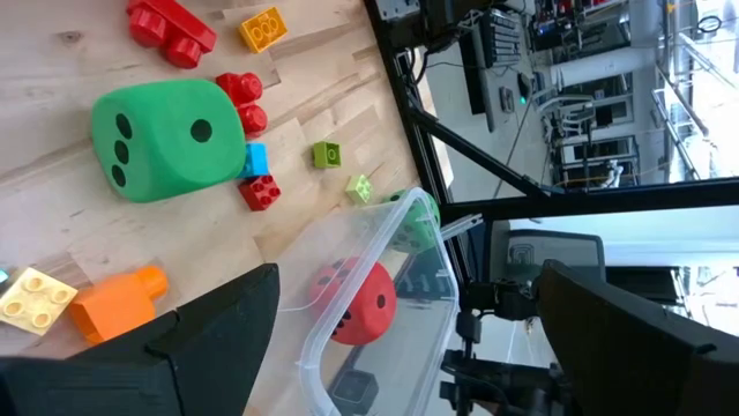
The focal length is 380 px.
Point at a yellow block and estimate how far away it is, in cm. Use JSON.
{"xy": [37, 298], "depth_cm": 23.0}
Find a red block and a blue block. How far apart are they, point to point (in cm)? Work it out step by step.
Red block: at (260, 192), depth: about 38.6 cm
Blue block: at (255, 163), depth: about 36.9 cm
Difference across the image: about 2.8 cm
Depth difference = 38.6 - 36.9 = 1.7 cm
Distance = sqrt(difference across the image^2 + depth difference^2) = sqrt(2.8^2 + 1.7^2) = 3.3 cm
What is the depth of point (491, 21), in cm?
98.6
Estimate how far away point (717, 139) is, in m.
4.508
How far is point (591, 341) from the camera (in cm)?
8.1
